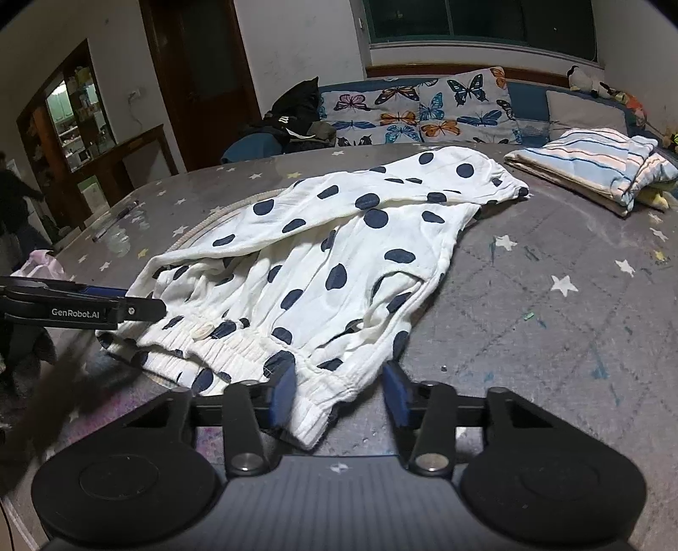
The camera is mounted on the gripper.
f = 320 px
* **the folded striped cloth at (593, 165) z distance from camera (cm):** 28.1
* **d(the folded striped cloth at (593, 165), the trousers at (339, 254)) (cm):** 35.8
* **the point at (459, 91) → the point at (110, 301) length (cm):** 184.8
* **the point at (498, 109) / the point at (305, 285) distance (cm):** 178.0
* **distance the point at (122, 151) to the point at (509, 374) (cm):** 257.6
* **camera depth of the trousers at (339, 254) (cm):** 22.4
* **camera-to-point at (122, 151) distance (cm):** 175.0
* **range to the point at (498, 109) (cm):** 137.4
